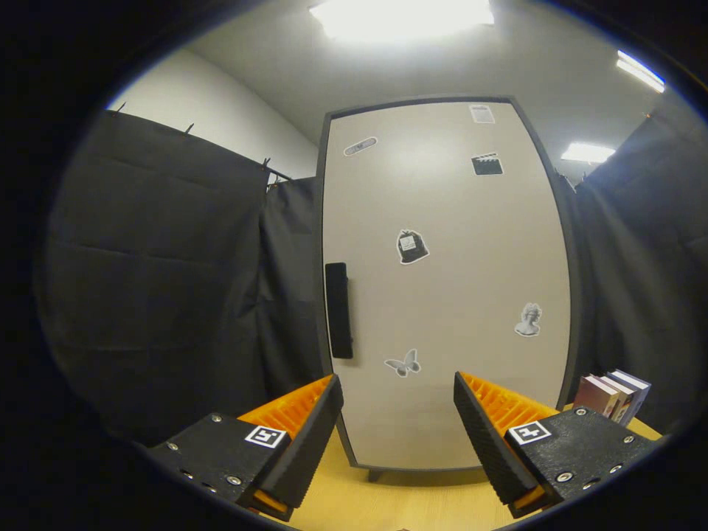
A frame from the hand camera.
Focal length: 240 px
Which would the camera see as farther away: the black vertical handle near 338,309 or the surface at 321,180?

surface at 321,180

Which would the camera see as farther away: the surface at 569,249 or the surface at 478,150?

surface at 478,150

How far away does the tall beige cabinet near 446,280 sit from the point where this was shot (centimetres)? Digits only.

28.0

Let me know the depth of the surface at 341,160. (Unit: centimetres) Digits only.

36.3

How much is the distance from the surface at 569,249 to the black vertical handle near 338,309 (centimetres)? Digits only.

32.2

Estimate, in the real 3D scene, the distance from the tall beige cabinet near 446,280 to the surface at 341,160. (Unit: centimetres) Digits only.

27.2

